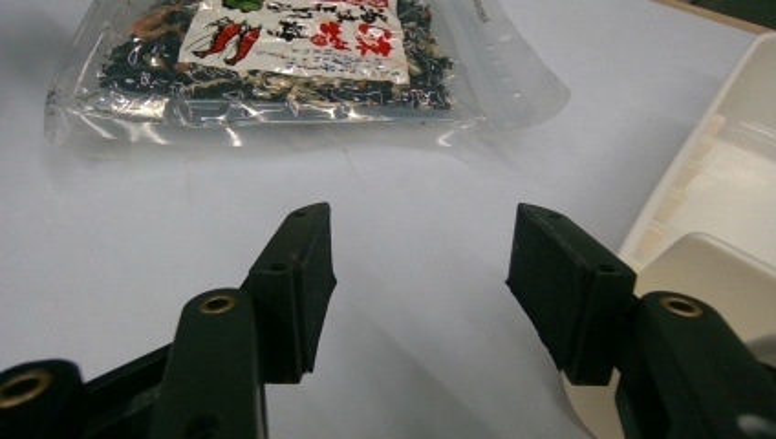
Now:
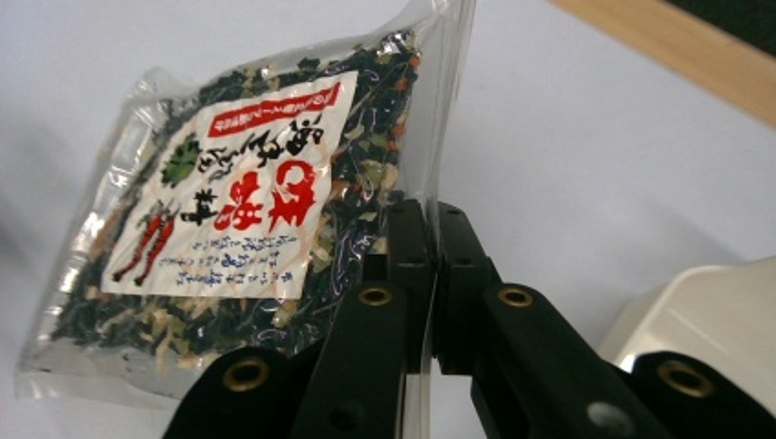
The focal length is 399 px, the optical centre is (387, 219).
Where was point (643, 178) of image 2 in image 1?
[684, 61]
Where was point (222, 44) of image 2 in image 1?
out of view
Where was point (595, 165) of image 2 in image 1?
[637, 51]
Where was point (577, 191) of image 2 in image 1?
[627, 64]
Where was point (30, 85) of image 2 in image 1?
out of view
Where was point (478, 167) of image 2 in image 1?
[531, 45]
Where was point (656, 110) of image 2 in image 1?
[678, 27]
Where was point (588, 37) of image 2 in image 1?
out of view
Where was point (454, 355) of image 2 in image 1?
on the gripper
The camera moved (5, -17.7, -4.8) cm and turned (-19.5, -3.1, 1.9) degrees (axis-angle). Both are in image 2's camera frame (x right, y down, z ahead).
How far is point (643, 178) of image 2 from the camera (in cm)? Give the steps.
Same point in image 1: (684, 61)
Lens distortion: small
With the camera's turn undone = (684, 61) rotated by (19.5, 3.1, -1.9) degrees = (790, -159)
Shift in y = -159 - 178 = -337 px
Pixels from centre = -159 - 219 = -378 px
Depth = (focal length * move down - pixels from centre * move ahead) / shift = (399 * (-17.7) - (-378) * (-4.8)) / (-337) = (-7062.3 - 1814.4) / (-337) = -8876.7 / (-337) = 26.3 cm
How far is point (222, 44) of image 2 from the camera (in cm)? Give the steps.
Same point in image 1: out of view, so can't triangulate
Estimated depth ≈ 30.0 cm
